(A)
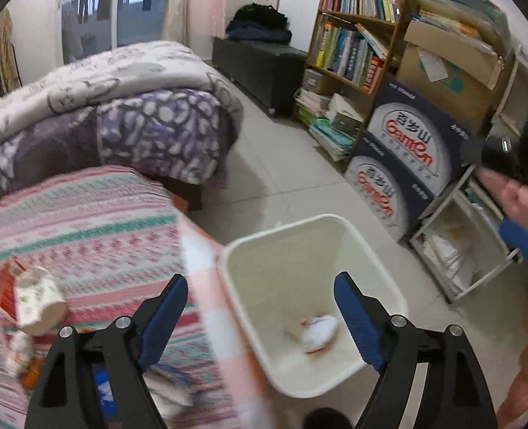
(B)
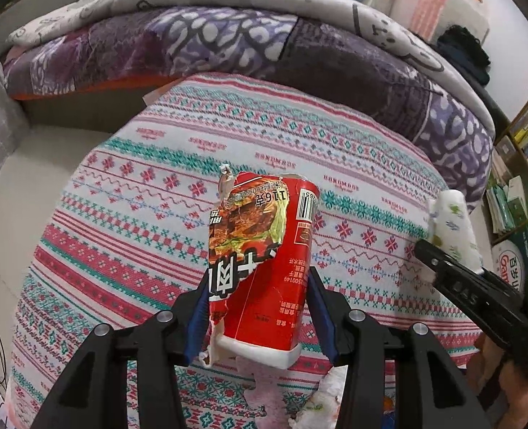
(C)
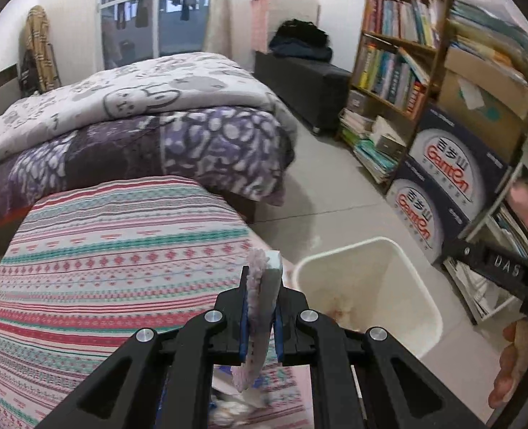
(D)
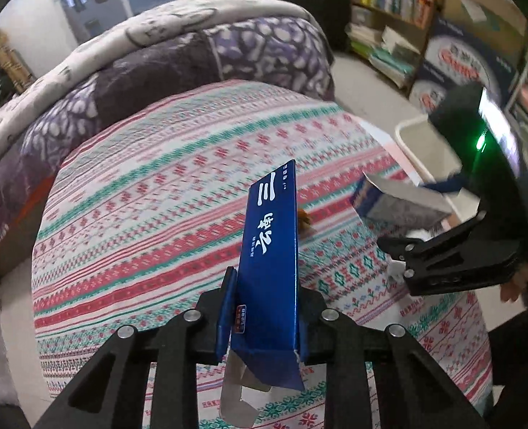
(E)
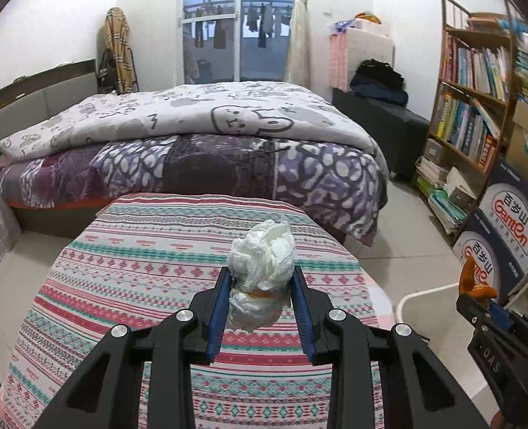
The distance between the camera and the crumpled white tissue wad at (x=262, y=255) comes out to 105 mm.
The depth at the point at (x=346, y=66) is 1512 mm.
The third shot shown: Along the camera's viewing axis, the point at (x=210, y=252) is 319 mm out.
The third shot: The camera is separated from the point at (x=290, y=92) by 1340 mm.
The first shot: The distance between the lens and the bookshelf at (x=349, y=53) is 728 mm.
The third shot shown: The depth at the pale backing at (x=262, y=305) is 85 mm.
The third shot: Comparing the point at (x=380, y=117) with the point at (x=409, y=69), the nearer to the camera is the point at (x=409, y=69).
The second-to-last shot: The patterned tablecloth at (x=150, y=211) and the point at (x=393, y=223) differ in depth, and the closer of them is the point at (x=393, y=223).
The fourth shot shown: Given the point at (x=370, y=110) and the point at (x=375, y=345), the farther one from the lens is the point at (x=370, y=110).
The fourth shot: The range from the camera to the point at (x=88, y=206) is 253 mm.
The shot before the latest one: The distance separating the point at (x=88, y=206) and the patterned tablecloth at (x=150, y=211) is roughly 123 mm.
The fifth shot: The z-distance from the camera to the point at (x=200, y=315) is 78 mm.
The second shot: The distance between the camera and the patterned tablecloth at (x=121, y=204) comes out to 181 mm.
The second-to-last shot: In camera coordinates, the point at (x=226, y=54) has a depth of 362 mm.
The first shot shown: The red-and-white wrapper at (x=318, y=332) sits 411 mm from the camera.
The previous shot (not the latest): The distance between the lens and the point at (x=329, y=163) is 262 mm.
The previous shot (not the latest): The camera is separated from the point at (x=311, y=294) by 90 mm.
